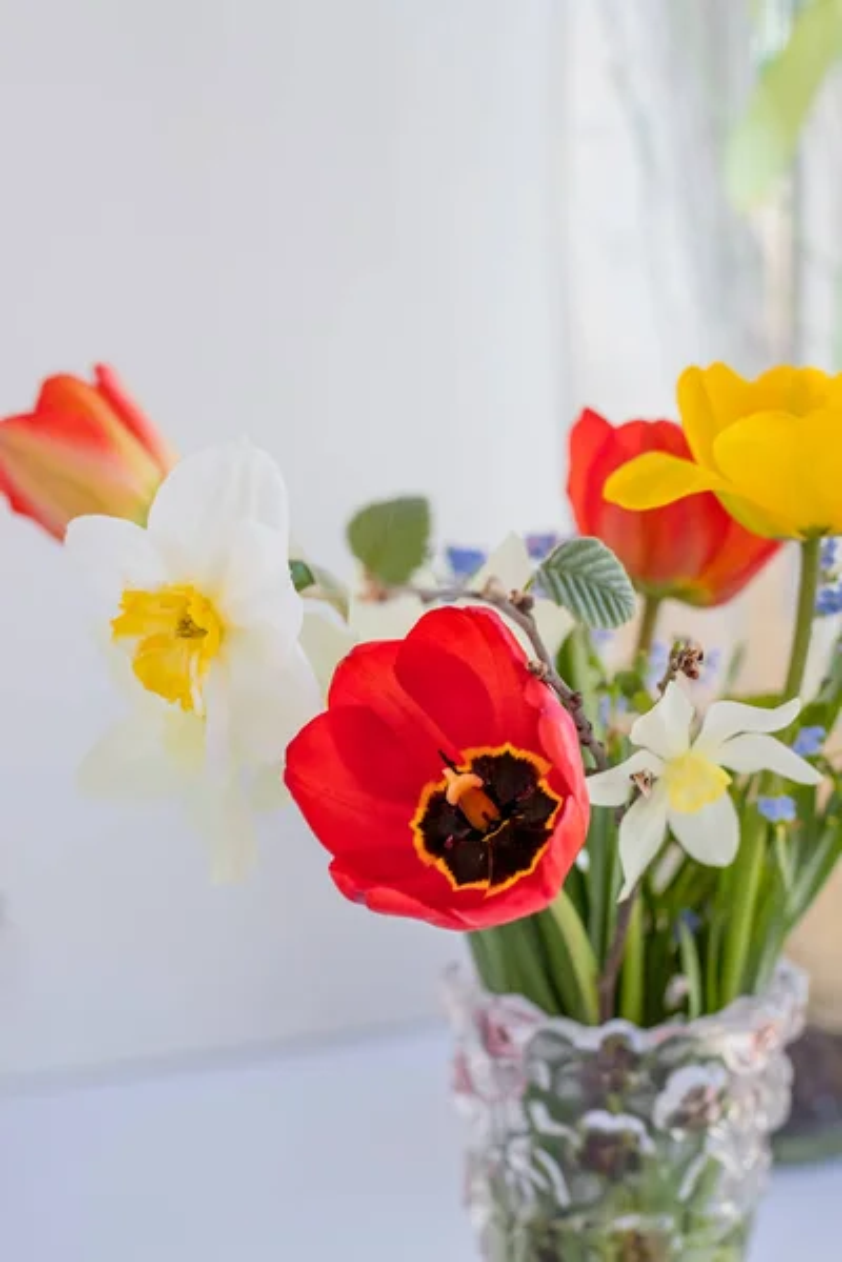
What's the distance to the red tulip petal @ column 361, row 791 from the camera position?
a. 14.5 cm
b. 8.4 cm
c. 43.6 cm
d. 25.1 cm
c
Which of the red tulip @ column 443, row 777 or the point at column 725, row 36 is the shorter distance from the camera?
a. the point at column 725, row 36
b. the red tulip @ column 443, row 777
b
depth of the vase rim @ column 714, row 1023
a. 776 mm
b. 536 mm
b
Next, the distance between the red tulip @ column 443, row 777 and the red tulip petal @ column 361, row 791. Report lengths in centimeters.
1.9 cm
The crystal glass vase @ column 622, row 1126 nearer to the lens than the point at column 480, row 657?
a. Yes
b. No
b
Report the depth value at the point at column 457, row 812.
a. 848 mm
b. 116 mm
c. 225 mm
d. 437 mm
d
